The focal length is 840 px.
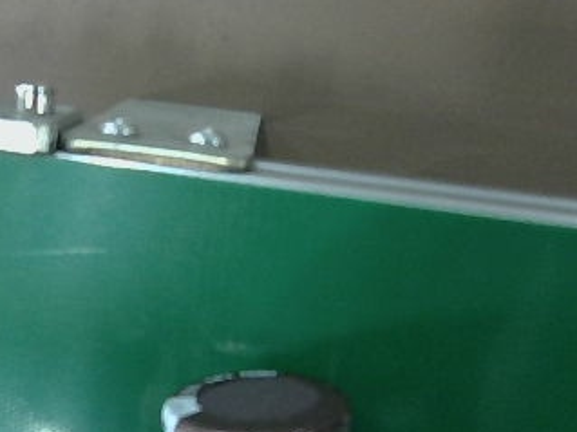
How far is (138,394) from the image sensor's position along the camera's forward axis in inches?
5.97

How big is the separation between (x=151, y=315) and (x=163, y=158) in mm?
28

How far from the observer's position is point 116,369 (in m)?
0.150

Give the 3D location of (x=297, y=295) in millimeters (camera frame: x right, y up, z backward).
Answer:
(2, -14, -148)

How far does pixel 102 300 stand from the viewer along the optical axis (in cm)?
14.8

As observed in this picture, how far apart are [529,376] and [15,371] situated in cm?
9.3

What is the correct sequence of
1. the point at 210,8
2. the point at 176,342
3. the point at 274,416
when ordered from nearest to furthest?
the point at 274,416
the point at 176,342
the point at 210,8

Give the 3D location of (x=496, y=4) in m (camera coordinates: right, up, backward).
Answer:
(0.048, 0.049, -0.205)

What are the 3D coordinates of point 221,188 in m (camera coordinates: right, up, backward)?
(-0.011, 0.005, -0.143)

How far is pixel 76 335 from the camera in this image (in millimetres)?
149

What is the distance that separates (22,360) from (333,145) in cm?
9.6

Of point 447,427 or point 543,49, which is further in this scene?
point 543,49

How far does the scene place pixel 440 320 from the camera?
0.489 ft

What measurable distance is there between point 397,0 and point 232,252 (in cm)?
8.8

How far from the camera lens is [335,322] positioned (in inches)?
5.87

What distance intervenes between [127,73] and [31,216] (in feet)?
0.239

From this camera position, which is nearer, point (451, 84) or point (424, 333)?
point (424, 333)

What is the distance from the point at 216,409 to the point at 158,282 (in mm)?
27

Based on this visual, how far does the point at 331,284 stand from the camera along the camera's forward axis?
14.8 centimetres

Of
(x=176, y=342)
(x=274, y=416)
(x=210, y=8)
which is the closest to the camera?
(x=274, y=416)

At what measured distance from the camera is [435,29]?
0.675 feet

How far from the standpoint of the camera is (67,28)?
0.205m

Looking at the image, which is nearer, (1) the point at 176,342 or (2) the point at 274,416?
(2) the point at 274,416
